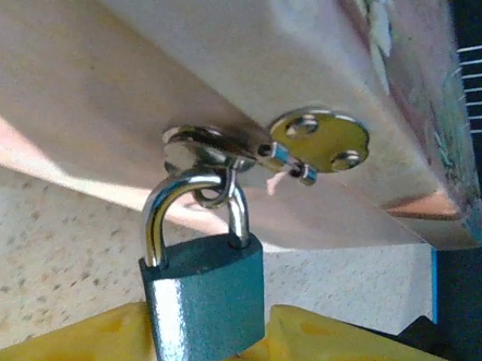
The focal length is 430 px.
> The padlock near [204, 281] width?
A: 2cm
B: 1cm
A
